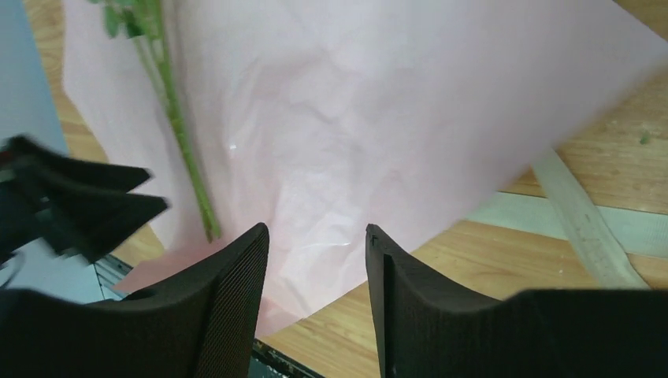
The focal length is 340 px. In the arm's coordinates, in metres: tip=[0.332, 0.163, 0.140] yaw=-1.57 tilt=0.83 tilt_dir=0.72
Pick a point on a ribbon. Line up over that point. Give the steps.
Ribbon: at (579, 216)
Going straight down, the gripper lands at: (411, 182)
Error right in the picture ~ 0.095 m
Error up in the picture ~ -0.008 m
Picture right, in the arm's axes = (cos(yaw), sin(yaw)) = (cos(-1.57), sin(-1.57)) = (0.001, -1.000)
Picture up, in the arm's axes = (-sin(yaw), cos(yaw)) = (1.000, 0.001)
Move = error right * picture right + error up * picture up = 0.095 * (0.001, -1.000) + (-0.008) * (1.000, 0.001) = (-0.008, -0.095) m
New position = tip + move = (0.332, 0.163) + (-0.008, -0.095) = (0.324, 0.068) m
Distance to move = sqrt((-0.008)**2 + (-0.095)**2) = 0.095 m
Lined up before the move (within 0.02 m)? 0.095 >= 0.02, so no
